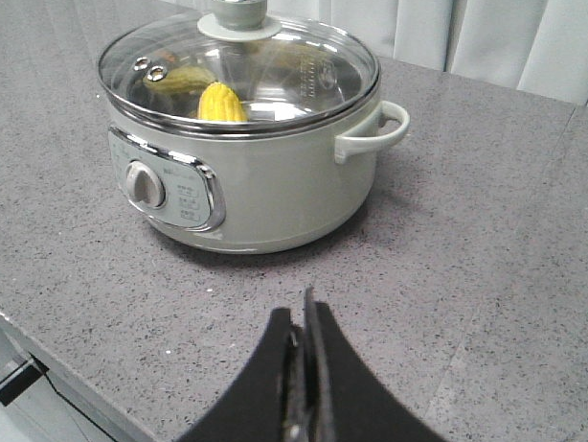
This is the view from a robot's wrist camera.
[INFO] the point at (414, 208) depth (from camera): 0.480 meters
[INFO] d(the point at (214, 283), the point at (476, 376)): 0.217 meters
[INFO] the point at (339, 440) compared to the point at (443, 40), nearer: the point at (339, 440)
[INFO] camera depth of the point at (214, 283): 0.406 meters
